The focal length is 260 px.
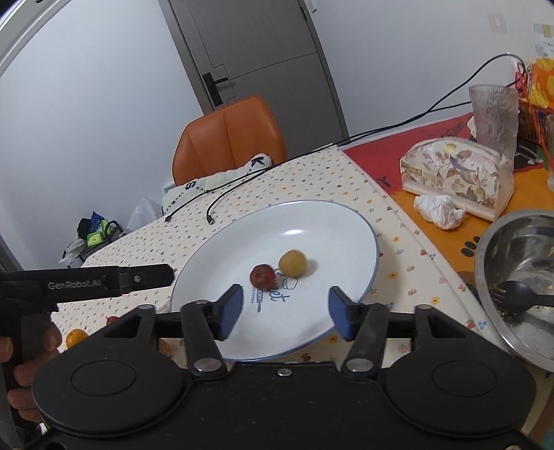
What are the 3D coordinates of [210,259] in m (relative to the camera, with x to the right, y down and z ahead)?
(-0.089, 0.036, 0.296)

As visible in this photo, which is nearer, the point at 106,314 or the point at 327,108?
the point at 106,314

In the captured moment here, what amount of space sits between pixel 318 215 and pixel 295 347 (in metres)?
0.17

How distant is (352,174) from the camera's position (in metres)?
0.41

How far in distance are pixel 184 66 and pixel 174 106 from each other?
0.28 metres

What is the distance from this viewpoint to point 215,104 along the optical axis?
1512mm

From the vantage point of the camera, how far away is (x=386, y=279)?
0.22 metres

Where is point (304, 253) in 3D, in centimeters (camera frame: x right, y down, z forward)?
(2.1, 2.7, 27.8)

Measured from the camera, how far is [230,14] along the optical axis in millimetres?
1210

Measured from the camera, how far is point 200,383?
0.163 feet

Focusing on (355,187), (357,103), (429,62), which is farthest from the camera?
(357,103)

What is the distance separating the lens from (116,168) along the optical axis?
5.155 ft

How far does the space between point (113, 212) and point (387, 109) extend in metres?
2.01

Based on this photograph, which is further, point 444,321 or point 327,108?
point 327,108

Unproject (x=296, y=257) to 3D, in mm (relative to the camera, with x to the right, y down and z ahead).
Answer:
(12, 27, 250)

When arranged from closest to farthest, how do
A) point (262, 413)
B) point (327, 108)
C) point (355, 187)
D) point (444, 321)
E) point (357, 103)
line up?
point (262, 413) < point (444, 321) < point (355, 187) < point (357, 103) < point (327, 108)

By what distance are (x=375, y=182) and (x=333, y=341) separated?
251 millimetres

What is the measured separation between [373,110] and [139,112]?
148.6 centimetres

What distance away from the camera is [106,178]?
1585mm

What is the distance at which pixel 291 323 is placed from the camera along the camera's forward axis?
212 mm

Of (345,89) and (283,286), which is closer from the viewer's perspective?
(283,286)

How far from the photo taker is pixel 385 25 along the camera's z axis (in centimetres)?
72.4

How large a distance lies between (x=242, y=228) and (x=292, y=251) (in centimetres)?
9.1
